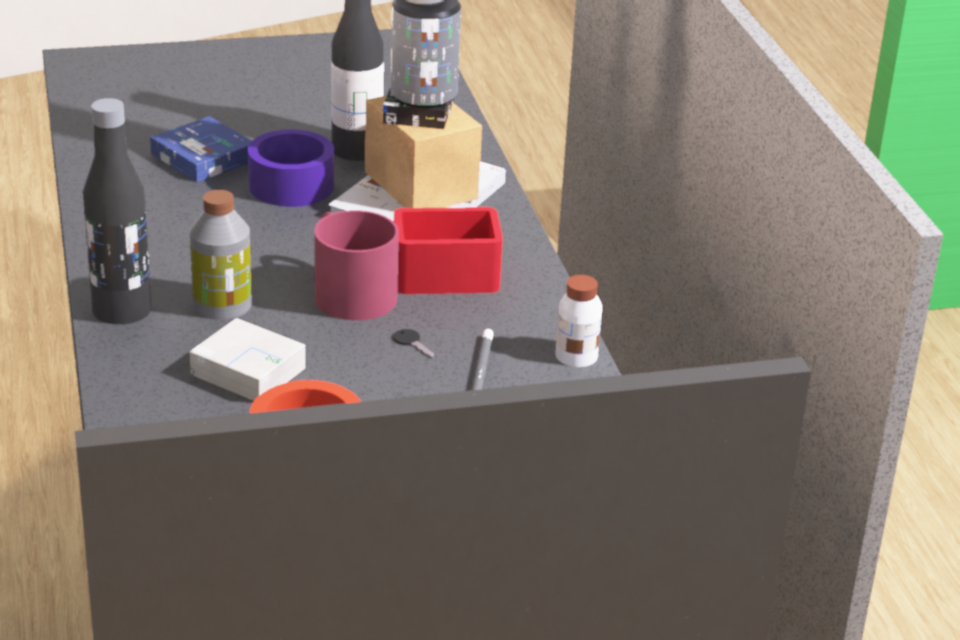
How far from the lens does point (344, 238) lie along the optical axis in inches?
77.99

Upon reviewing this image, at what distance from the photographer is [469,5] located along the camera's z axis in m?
4.815

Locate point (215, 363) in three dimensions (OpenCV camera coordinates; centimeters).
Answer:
(-25.4, 4.2, 181.8)

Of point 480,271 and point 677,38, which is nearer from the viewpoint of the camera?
point 480,271

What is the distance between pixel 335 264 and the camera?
1910mm

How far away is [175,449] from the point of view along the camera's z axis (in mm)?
1332

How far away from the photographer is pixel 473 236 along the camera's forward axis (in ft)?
6.682

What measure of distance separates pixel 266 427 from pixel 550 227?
8.408 feet

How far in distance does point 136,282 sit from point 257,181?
28.0 centimetres

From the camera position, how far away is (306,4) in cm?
468.6

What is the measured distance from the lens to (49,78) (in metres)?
2.385

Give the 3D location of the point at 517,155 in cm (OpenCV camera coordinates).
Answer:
(8.2, -35.9, 413.4)

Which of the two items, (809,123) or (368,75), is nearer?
(809,123)

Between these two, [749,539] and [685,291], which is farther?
[685,291]

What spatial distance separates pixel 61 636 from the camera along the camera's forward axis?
278.9 cm

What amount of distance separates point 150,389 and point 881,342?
693 mm

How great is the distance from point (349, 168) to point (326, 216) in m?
0.272
